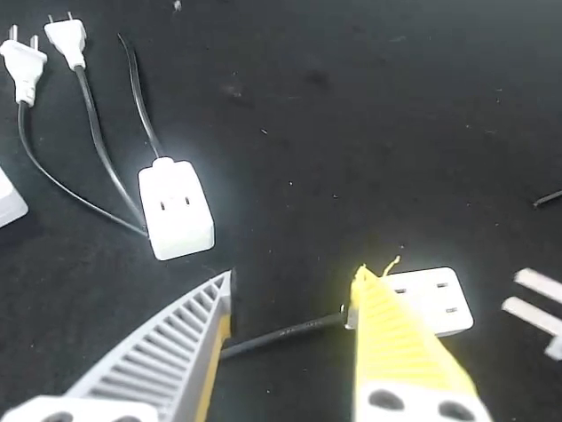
the point at x=202, y=346 depth value (m) = 0.090
depth of the small white outlet socket at x=433, y=300 (m) = 0.189
real distance the small white outlet socket at x=433, y=300 to the point at x=202, y=346 (m) = 0.133
distance camera to the point at x=549, y=312 (m) = 0.218
farther one between the point at x=59, y=308 and the point at x=526, y=171 = point at x=526, y=171
camera-to-point at x=72, y=112 distance (m) = 0.235
